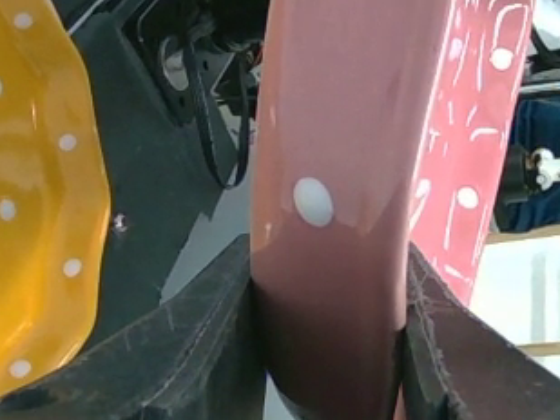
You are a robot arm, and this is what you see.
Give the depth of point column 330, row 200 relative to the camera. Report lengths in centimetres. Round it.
10 cm from the camera.

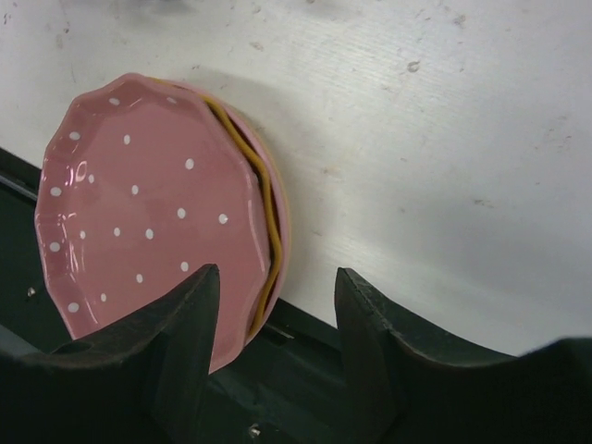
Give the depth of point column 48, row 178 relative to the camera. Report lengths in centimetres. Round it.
28 cm from the camera.

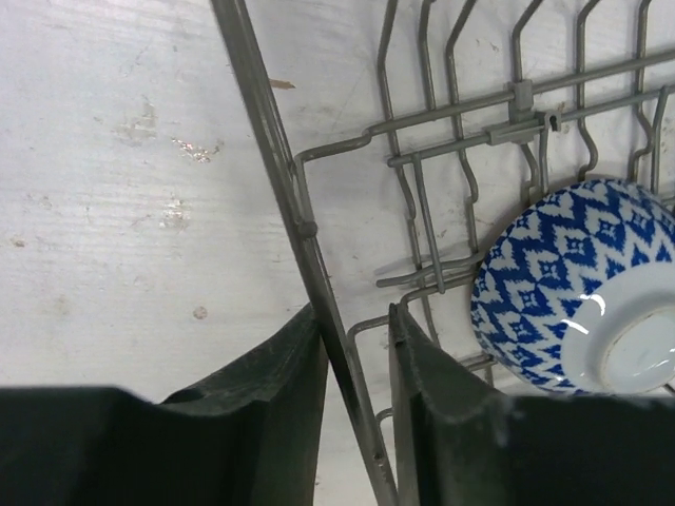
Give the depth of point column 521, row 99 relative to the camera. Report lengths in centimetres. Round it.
19 cm from the camera.

